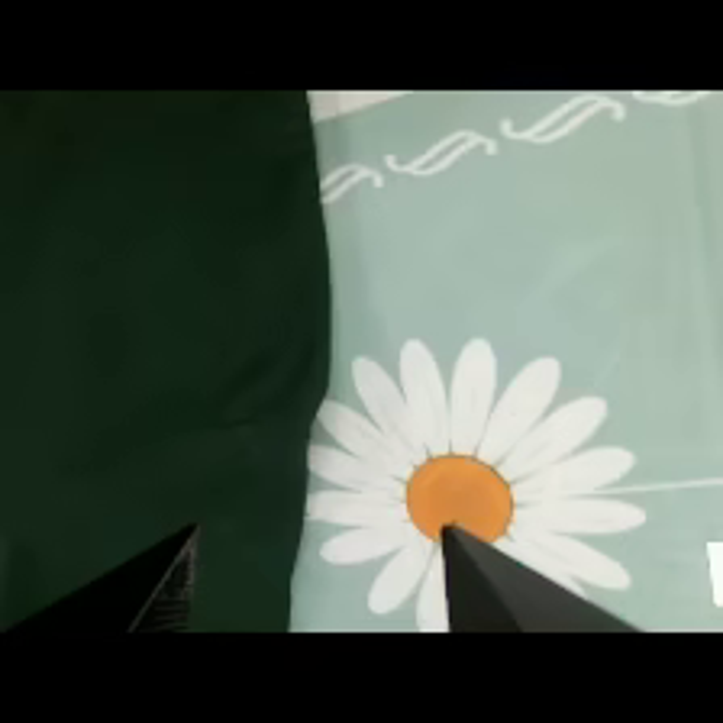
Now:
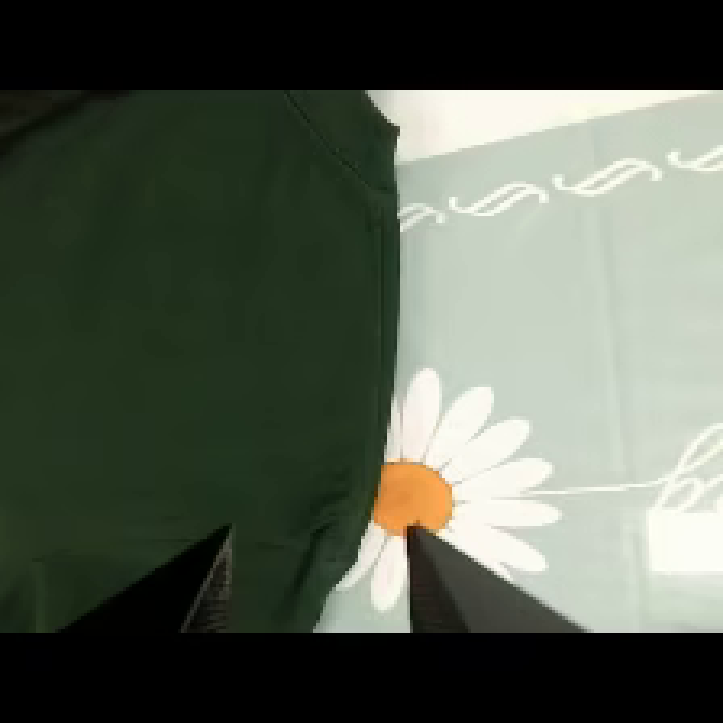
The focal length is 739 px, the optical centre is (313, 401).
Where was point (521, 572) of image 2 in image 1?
[597, 589]
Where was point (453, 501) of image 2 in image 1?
[513, 502]
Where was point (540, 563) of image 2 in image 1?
[622, 578]
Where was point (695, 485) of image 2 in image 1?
out of view
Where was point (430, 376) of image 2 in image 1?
[482, 348]
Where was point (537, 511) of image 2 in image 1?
[616, 513]
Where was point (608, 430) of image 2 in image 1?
[706, 410]
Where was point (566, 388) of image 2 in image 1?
[652, 358]
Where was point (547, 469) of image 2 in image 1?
[626, 460]
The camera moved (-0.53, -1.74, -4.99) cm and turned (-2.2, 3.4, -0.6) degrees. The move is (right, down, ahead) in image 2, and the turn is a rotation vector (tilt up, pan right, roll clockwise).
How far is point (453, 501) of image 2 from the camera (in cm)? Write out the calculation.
In image 1: (513, 502)
Lens distortion: small
Corrected for the turn = (513, 502) rotated by (2.2, -3.4, 0.6) degrees = (465, 474)
Parallax in y = 474 − 501 = -27 px
Pixels from centre = 474 − 401 = 73 px
Depth = (focal length × move down − pixels from centre × move ahead) / parallax = (739 × (-1.74) − 73 × (-4.99)) / (-27) = (-1285.86 − (-364.27)) / (-27) = -921.59 / (-27) = 34.1 cm
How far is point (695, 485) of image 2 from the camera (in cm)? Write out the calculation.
In image 1: out of view, so can't triangulate
Depth ≈ 30.6 cm
